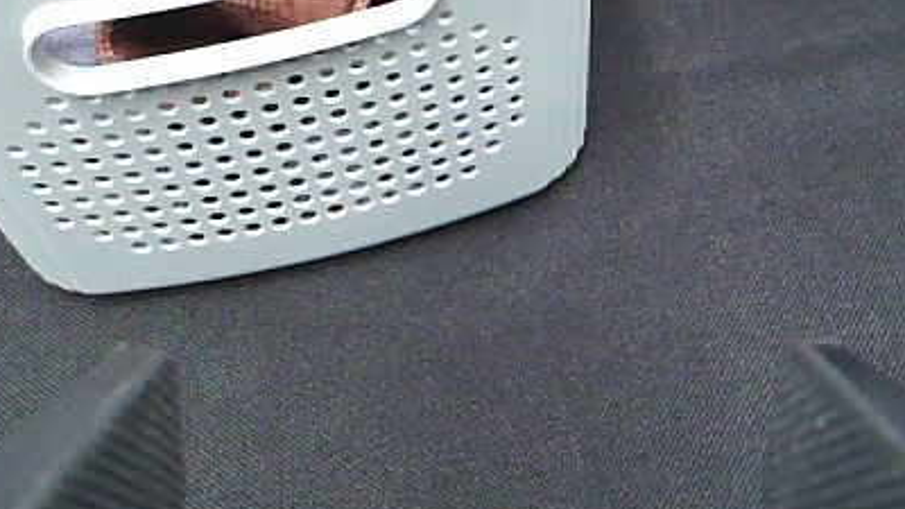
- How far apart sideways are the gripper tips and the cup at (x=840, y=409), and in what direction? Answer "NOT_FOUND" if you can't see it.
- NOT_FOUND
